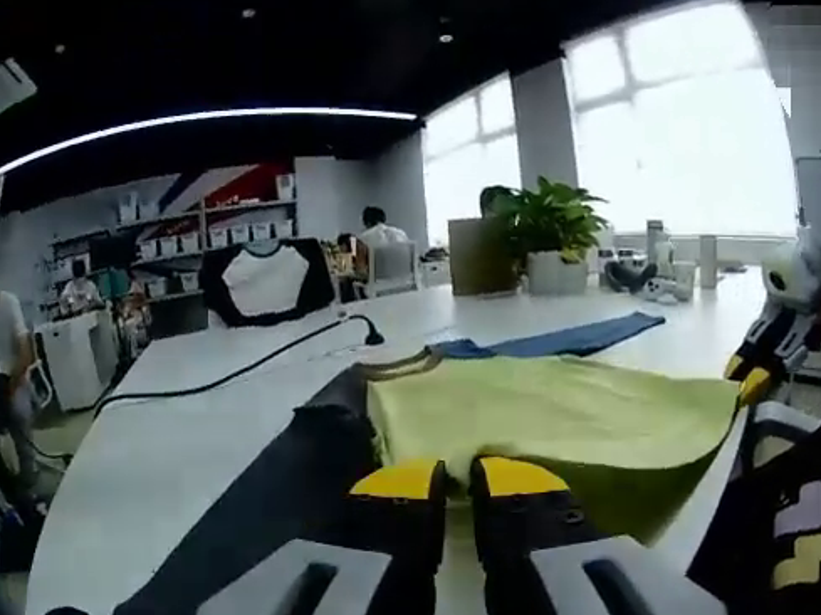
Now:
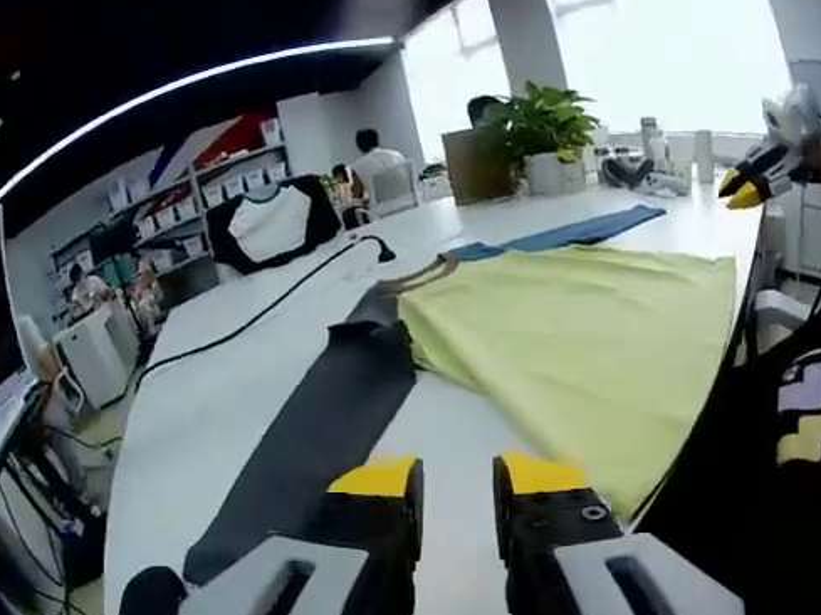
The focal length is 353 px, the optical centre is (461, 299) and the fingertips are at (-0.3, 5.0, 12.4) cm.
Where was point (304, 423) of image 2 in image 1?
[251, 505]
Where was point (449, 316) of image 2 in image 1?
[418, 416]
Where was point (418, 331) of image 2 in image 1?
[383, 427]
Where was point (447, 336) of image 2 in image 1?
[416, 441]
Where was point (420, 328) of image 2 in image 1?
[385, 423]
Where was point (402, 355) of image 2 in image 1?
[363, 448]
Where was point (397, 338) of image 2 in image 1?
[361, 429]
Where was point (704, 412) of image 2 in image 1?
[701, 545]
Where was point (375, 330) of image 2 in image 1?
[342, 416]
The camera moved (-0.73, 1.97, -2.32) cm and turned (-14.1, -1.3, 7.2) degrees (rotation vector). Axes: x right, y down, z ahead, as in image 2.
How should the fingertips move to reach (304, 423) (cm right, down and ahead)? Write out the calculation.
Same point in image 1: (251, 505)
Lens distortion: too large to triangulate
Depth by eye ≈ 26.3 cm
Right of the camera ≈ -13.2 cm
Down from the camera ≈ 10.4 cm
From the fingertips = (right, down, depth) - fingertips = (-13.2, 10.4, 26.3) - (-0.3, 5.0, 12.4) = (-12.9, 5.4, 13.9) cm
Between the fingers? no
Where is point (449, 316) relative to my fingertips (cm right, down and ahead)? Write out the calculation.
Same point in image 1: (418, 416)
Lens distortion: too large to triangulate
Depth by eye ≈ 38.4 cm
Right of the camera = (x - centre x) * depth / focal length = (449 - 461) * 38.4 / 353 = -1.3 cm
Down from the camera = (y - centre y) * depth / focal length = (316 - 299) * 38.4 / 353 = 1.8 cm
From the fingertips = (right, down, depth) - fingertips = (-1.3, 1.8, 38.4) - (-0.3, 5.0, 12.4) = (-1.0, -3.2, 26.0) cm
Between the fingers? no
